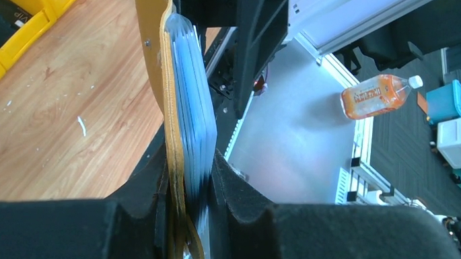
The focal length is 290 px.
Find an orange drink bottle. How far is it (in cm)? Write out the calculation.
Location: (375, 97)
Endpoints: (376, 76), (388, 111)
Size in pixels = sqrt((388 - 376)^2 + (111 - 76)^2) = 37 px
Real size: about 10.2 cm
Depth = focal length * real size / size in pixels = 290 * 10.2 / 37 = 79.9 cm
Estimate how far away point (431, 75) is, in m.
3.99
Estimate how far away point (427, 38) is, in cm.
206.6
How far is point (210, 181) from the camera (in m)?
0.10
